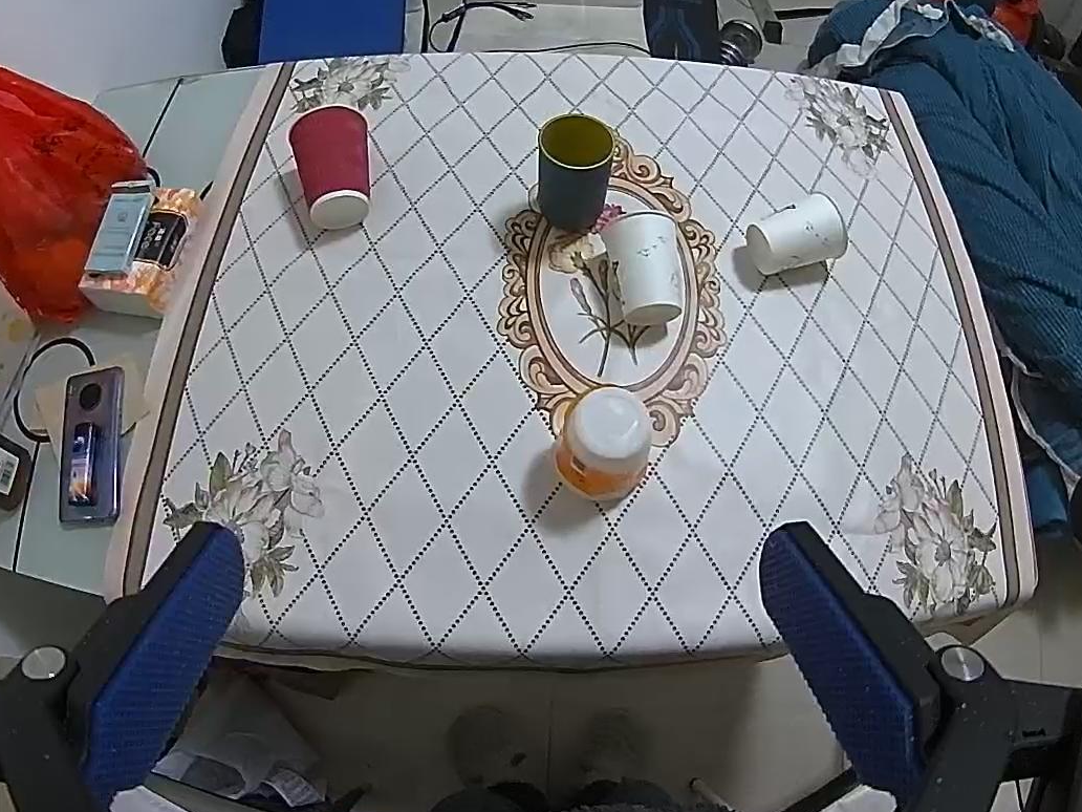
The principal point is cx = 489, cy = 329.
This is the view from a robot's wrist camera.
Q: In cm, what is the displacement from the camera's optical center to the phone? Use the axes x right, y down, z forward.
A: (-40.4, 10.6, 54.1)
